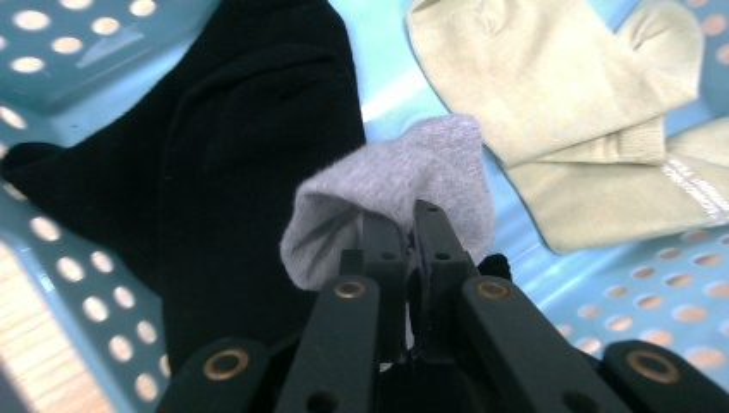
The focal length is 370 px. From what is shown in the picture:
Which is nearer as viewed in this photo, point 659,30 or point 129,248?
point 129,248

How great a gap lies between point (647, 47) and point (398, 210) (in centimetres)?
15.8

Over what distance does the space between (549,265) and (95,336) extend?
17.9cm

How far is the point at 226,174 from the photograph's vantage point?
5.73 inches

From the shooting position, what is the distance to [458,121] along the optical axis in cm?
14.3

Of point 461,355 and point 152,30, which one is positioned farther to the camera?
point 152,30

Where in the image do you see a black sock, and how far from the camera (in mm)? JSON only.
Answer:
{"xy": [214, 172], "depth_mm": 144}

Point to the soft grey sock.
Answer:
(404,184)

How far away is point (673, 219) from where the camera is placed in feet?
0.503

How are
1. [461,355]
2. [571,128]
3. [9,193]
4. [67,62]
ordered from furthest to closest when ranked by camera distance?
[571,128] > [67,62] > [9,193] > [461,355]

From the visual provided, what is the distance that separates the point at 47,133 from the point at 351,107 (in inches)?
4.71

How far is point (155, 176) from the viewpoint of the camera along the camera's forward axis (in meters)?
0.140

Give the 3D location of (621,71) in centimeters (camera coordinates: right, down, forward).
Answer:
(11.4, -6.0, 16.4)

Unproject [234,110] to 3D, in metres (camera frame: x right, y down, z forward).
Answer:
(-0.050, -0.037, 0.143)

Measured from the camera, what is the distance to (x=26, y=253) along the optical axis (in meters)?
0.106

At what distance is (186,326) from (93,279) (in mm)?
36

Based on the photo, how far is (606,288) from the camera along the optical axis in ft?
0.536

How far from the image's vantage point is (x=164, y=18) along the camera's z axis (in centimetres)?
14.6

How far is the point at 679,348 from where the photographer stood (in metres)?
0.116
